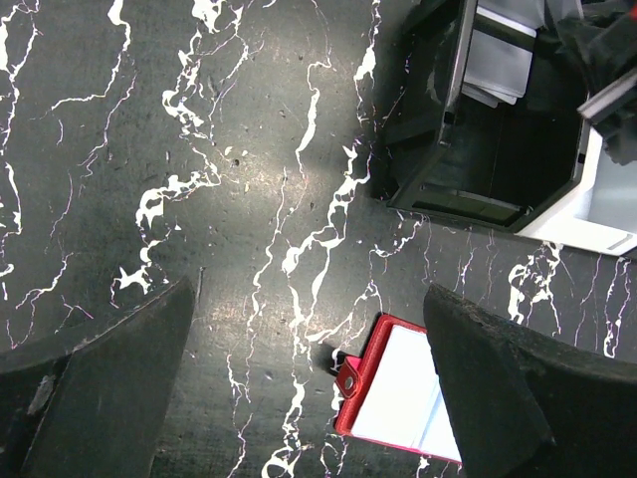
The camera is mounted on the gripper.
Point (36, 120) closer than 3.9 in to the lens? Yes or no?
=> No.
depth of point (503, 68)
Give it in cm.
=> 31.0
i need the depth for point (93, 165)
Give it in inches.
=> 10.0
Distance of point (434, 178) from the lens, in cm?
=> 32.5
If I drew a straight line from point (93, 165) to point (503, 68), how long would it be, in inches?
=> 12.4
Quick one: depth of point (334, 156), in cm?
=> 30.1
